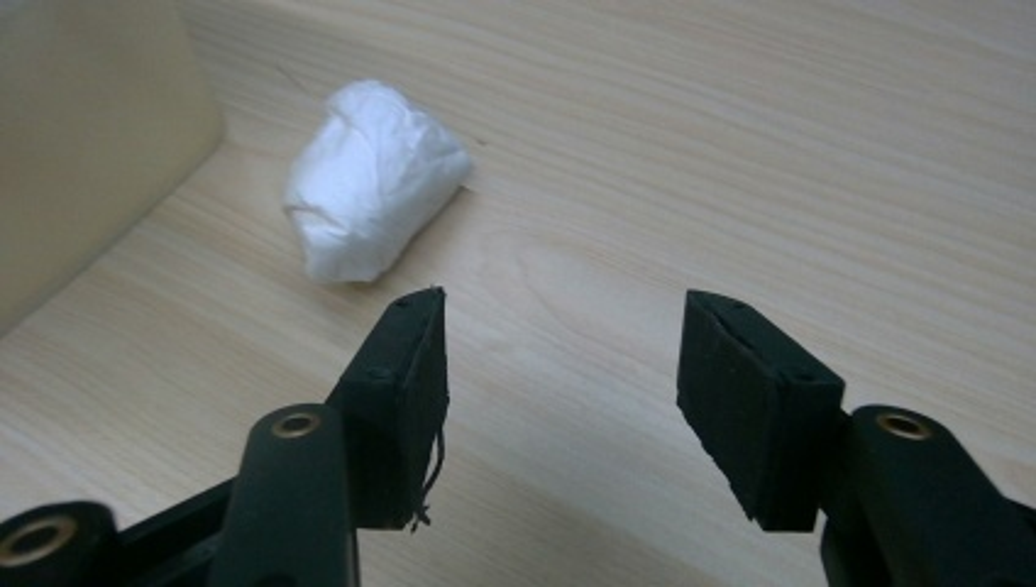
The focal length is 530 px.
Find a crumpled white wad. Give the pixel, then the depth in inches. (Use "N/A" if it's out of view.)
(370, 179), 6.0 inches
